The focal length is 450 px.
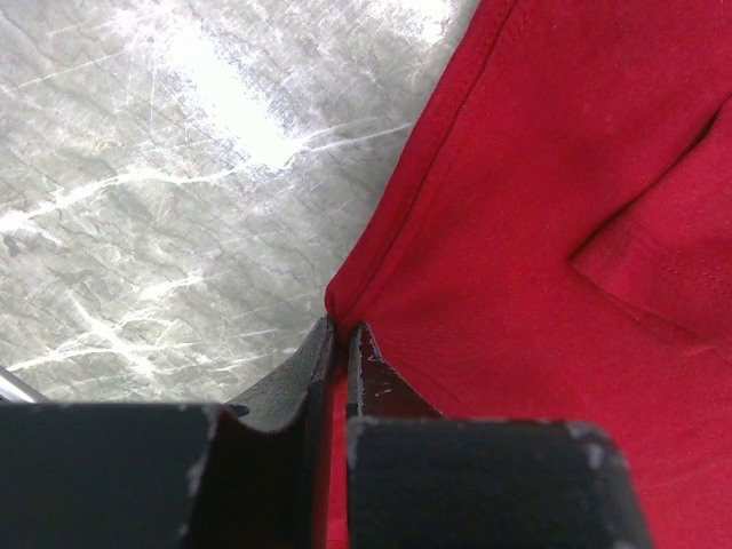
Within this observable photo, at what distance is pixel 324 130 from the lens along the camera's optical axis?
15.2 centimetres

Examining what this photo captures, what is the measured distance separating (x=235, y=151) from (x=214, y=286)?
0.055m

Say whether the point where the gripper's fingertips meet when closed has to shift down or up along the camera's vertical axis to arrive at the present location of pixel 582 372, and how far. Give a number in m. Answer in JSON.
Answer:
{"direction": "down", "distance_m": 0.022}

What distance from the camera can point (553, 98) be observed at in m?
0.142

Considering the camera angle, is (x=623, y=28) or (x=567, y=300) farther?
(x=567, y=300)

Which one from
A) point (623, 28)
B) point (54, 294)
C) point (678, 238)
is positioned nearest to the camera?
point (623, 28)

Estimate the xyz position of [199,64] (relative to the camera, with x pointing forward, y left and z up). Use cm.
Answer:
(14.3, 5.3, 6.9)

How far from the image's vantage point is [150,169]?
0.158 metres

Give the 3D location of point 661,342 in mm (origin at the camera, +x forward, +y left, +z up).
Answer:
(181, -122, -27)

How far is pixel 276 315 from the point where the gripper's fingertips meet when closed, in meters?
0.047

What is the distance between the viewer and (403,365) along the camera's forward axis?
0.183 m

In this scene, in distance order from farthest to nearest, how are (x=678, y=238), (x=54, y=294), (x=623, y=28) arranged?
1. (x=54, y=294)
2. (x=678, y=238)
3. (x=623, y=28)

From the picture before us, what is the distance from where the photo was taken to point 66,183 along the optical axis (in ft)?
0.526

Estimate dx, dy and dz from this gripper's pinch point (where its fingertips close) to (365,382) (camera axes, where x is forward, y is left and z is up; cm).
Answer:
(-5.8, -0.6, -0.4)

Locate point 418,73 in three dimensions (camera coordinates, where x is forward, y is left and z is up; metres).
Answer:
(0.144, -0.017, 0.066)

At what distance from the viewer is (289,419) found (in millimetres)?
70

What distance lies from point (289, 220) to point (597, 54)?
4.49 inches

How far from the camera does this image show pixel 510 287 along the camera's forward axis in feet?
0.554

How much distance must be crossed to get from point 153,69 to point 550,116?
5.10 inches

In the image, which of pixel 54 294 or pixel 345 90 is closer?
pixel 345 90

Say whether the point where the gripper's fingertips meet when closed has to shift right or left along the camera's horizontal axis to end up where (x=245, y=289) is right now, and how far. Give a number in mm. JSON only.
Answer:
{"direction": "left", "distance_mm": 42}

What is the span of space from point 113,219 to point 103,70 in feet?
0.169

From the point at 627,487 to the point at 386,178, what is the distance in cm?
13.8

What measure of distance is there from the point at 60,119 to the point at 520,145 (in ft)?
0.512

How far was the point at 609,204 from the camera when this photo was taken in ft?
0.513

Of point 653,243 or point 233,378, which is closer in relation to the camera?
point 653,243

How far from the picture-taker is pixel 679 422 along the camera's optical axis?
0.198 meters
